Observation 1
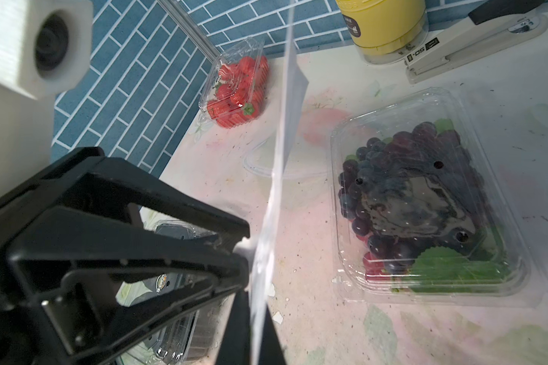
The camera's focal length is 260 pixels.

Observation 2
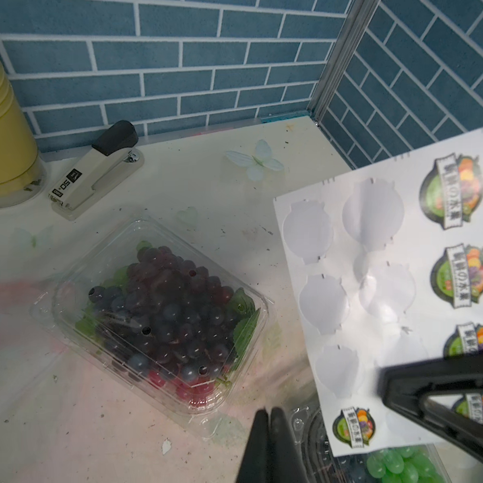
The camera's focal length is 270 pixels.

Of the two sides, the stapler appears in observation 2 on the left.
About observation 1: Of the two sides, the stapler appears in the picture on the right.
